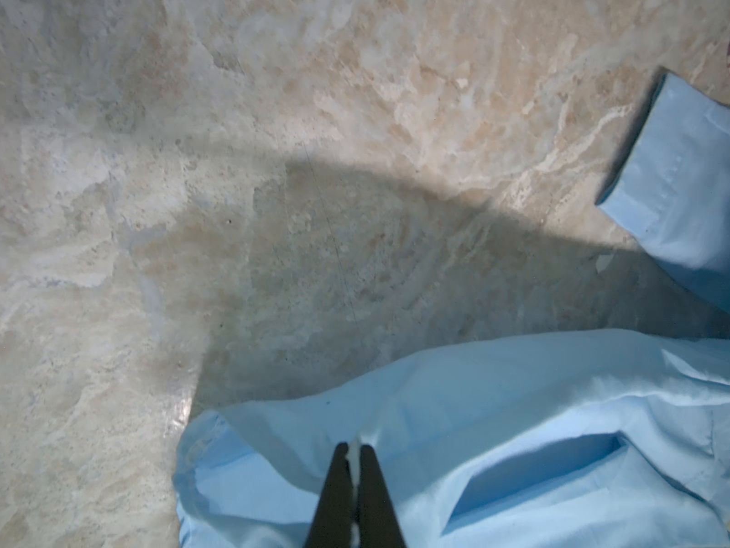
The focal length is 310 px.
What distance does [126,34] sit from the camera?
0.14 metres

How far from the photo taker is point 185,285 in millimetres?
169

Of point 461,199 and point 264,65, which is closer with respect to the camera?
point 264,65

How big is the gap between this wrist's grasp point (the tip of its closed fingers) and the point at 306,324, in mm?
112

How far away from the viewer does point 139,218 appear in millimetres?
156

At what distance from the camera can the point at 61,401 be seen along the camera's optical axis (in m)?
0.16

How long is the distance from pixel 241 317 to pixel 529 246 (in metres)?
0.22

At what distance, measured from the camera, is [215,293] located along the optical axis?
0.576ft

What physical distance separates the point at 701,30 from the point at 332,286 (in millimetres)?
337

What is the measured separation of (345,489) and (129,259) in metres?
0.16

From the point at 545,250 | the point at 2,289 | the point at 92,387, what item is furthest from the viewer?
the point at 545,250

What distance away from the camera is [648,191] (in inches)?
10.23

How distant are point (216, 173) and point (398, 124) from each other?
111 millimetres

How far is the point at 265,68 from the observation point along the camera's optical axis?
16.2cm

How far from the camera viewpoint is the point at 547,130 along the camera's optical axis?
22.7 cm

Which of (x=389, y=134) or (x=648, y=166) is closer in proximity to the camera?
(x=389, y=134)

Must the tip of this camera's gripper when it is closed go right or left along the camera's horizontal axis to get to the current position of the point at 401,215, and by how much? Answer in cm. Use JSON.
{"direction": "right", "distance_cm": 2.9}

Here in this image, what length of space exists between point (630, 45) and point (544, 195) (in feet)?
0.38

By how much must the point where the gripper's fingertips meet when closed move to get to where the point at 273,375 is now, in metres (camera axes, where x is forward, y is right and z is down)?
(0.104, -0.055, 0.009)

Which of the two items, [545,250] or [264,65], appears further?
[545,250]

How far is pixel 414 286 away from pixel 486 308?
0.218 feet

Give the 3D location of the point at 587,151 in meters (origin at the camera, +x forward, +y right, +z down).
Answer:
(0.242, 0.167, -0.086)

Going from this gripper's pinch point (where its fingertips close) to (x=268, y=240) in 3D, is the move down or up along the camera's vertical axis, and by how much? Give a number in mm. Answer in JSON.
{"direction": "up", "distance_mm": 71}

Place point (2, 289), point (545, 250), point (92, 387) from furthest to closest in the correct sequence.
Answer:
point (545, 250) > point (92, 387) > point (2, 289)

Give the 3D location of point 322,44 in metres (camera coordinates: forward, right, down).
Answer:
(0.169, -0.024, -0.117)

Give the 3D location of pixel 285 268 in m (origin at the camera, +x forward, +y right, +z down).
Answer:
(0.186, -0.049, -0.003)

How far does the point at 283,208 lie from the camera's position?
179 mm
